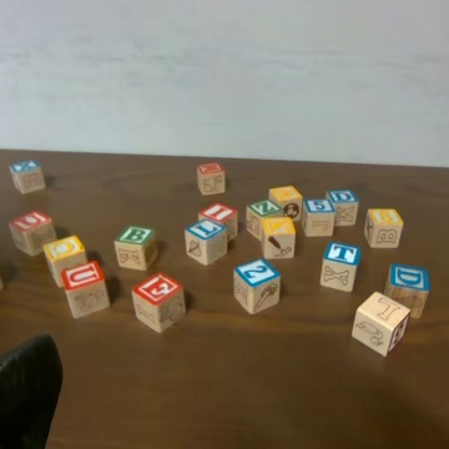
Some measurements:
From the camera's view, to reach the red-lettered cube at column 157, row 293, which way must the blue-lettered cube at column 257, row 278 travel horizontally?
left
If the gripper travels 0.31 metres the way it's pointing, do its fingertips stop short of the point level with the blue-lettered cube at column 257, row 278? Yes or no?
no
